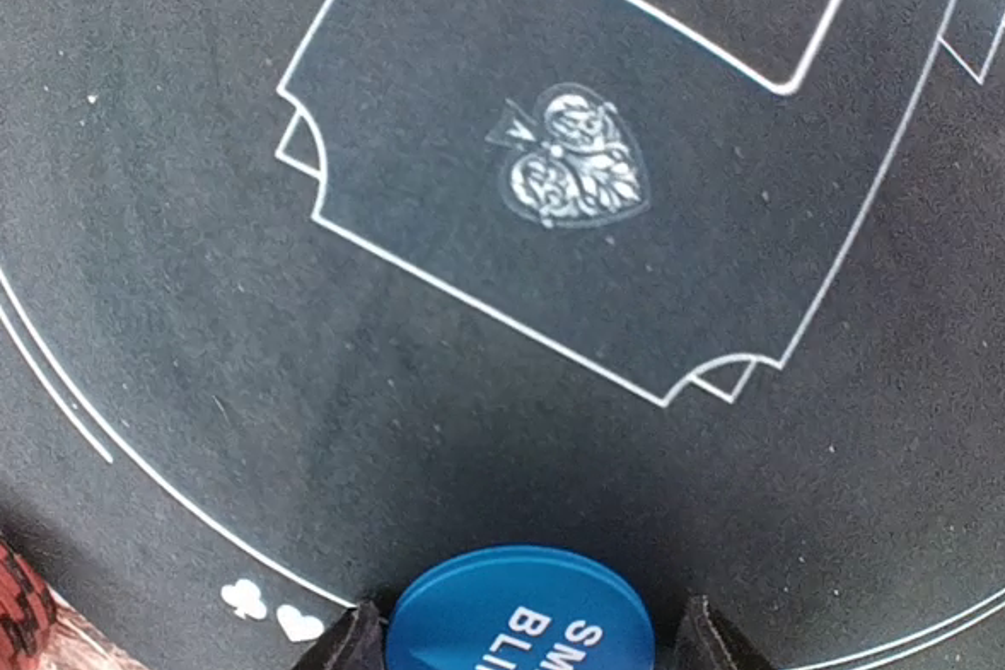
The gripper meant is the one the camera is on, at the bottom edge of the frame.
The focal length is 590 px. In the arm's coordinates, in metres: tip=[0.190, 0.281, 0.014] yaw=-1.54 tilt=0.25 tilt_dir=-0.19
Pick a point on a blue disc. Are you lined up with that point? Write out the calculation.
Blue disc: at (521, 646)
Spot straight below the gripper: (532, 638)
Error right in the image ≈ -0.002 m
Error up in the image ≈ 0.002 m
Image right, in the arm's axes = (cos(yaw), sin(yaw)) = (cos(-1.54), sin(-1.54)) = (0.031, -1.000)
Image up, in the arm's axes = (-sin(yaw), cos(yaw)) = (1.000, 0.031)
Move = error right · image right + error up · image up = -0.002 · (0.031, -1.000) + 0.002 · (1.000, 0.031) = (0.002, 0.002) m
Goal = tip + move = (0.190, 0.281) + (0.002, 0.002) = (0.192, 0.283) m
Length of the move = √(0.002² + 0.002²) = 0.003 m
Lined up (within 0.02 m)? 0.003 < 0.02, so yes
